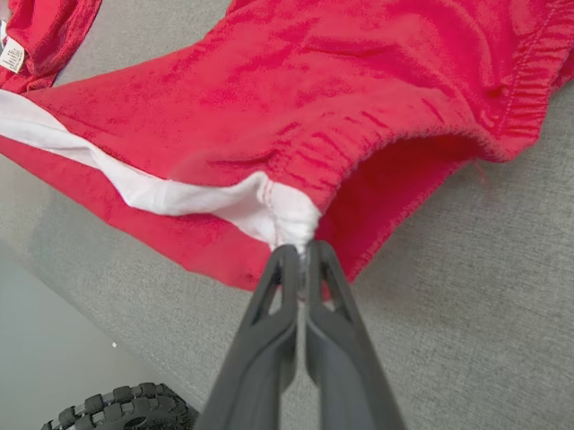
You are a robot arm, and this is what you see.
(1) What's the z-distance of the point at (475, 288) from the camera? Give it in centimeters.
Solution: 16.9 cm
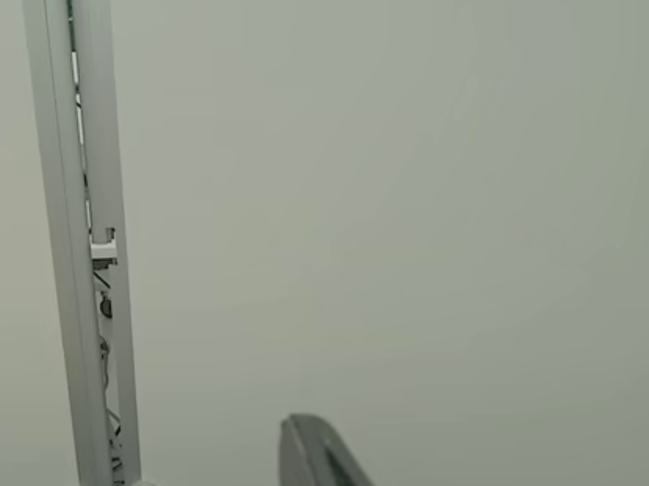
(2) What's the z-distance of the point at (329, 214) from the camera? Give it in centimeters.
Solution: 71.7 cm
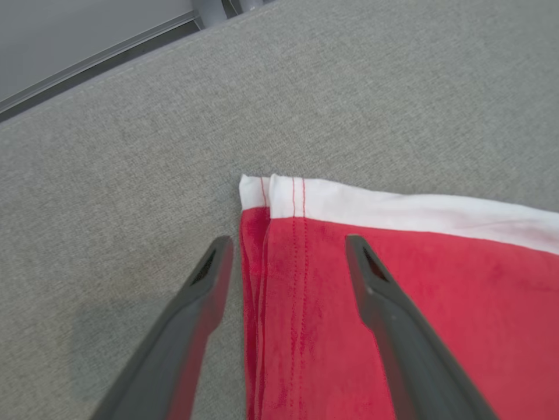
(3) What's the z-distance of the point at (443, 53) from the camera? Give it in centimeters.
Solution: 21.1 cm
